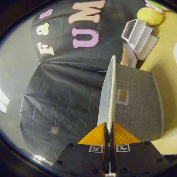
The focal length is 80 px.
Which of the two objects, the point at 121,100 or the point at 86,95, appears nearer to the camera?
the point at 121,100

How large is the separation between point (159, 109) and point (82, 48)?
102.5 centimetres

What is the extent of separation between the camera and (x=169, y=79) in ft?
0.50

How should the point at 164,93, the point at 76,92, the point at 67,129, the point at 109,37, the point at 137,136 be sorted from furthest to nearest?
the point at 76,92 → the point at 67,129 → the point at 109,37 → the point at 164,93 → the point at 137,136

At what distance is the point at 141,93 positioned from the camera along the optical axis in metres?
0.17

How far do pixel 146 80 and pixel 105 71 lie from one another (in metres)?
0.94

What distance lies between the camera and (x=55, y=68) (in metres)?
1.21

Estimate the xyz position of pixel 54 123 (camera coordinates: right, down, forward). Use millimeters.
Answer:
(-446, 472, 834)

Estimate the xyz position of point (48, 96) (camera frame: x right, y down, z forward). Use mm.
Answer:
(-550, 110, 1003)

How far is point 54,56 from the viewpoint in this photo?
1.12 metres

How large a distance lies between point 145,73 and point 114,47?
28.95 inches

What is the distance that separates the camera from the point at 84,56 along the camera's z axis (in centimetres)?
101.2

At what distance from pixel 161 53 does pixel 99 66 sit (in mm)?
941

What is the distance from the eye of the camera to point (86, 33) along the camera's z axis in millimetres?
679

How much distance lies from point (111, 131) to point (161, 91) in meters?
0.23

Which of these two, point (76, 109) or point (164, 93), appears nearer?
point (164, 93)

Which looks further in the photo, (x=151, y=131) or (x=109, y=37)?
(x=109, y=37)

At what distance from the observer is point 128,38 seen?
0.30 m

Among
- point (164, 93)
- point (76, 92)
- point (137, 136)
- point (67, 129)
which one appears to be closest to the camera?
point (137, 136)

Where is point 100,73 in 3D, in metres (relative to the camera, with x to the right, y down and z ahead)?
(0.160, -0.239, 1.102)

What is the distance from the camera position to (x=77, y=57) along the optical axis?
105.7 cm

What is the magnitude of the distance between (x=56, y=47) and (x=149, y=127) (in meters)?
1.28

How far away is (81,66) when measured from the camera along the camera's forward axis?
3.758ft
